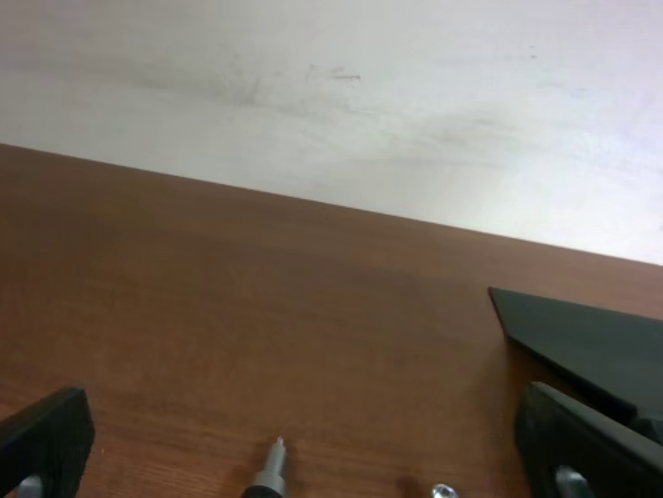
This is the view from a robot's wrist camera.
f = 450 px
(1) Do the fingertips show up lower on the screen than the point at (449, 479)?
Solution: No.
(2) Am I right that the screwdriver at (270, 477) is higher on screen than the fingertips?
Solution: No.
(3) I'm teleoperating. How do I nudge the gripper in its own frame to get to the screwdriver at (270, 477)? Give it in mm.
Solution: Left by 19 mm, down by 146 mm, forward by 93 mm.
